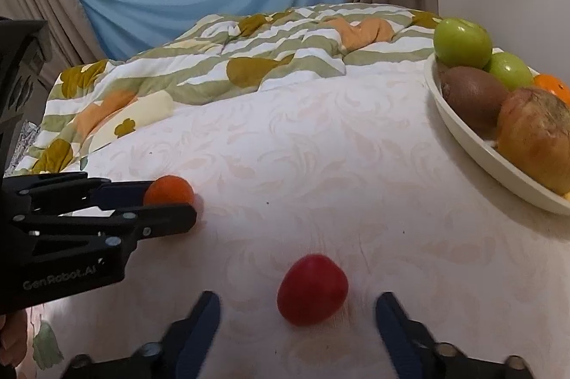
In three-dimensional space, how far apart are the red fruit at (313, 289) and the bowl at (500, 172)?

Best guess: 5.1 inches.

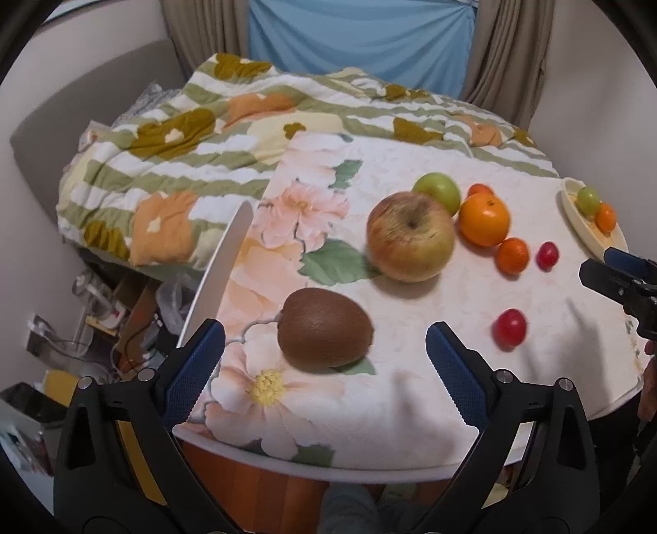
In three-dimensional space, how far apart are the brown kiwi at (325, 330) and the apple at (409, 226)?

Best guess: 3.6 inches.

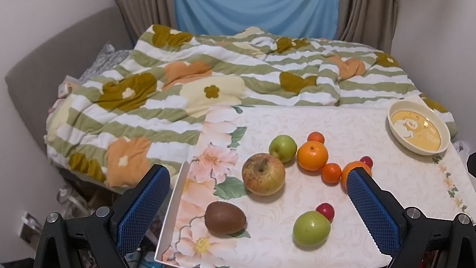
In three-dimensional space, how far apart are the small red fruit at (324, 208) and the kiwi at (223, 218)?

Best guess: 6.2 inches.

